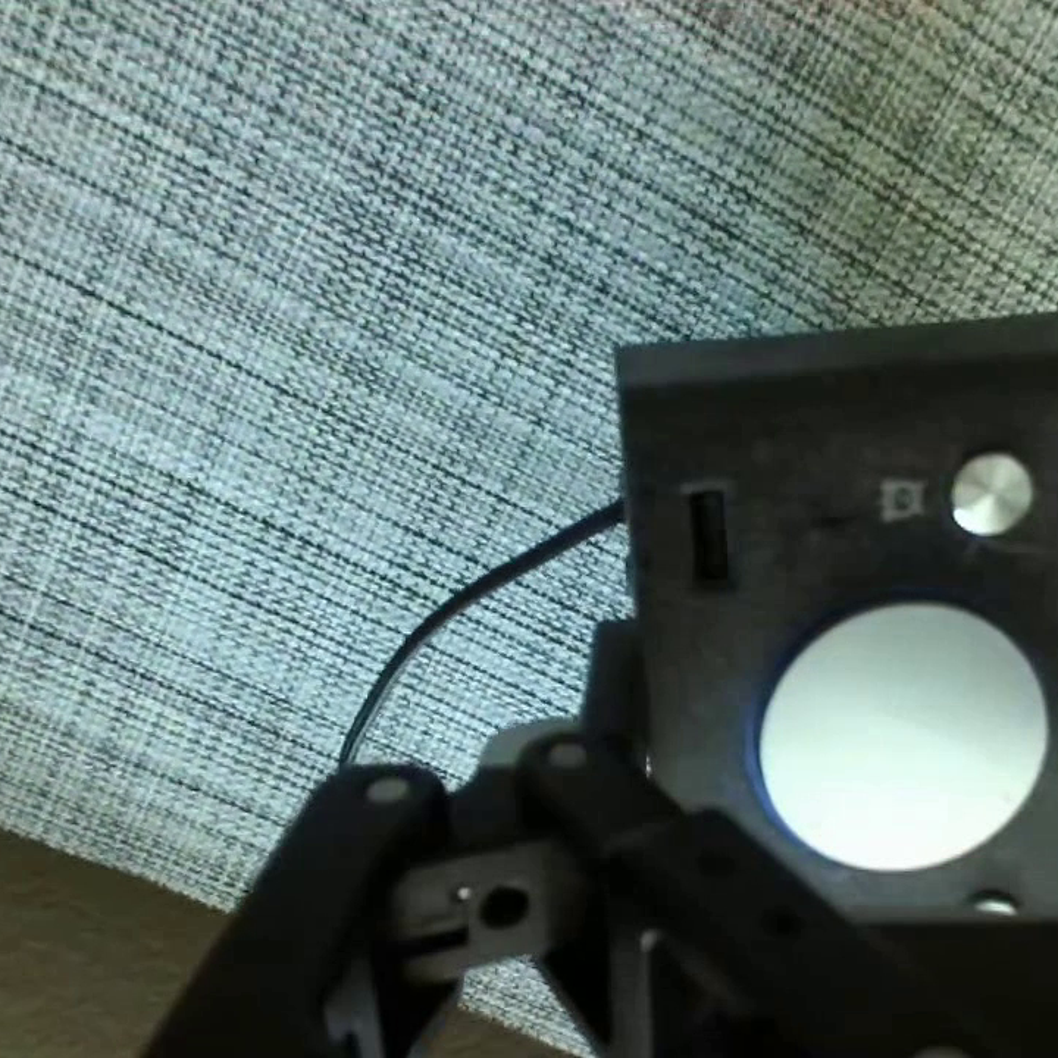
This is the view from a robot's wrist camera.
- depth to the round button at pixel <905, 710>: 14.1 centimetres
- the round button at pixel <905, 710> aperture needed: 3.8 centimetres
